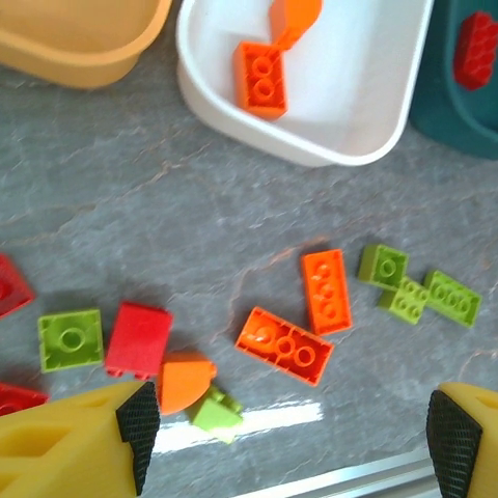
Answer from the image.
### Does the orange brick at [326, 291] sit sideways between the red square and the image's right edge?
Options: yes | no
yes

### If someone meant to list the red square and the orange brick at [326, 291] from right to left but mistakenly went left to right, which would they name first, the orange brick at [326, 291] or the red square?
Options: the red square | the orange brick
the red square

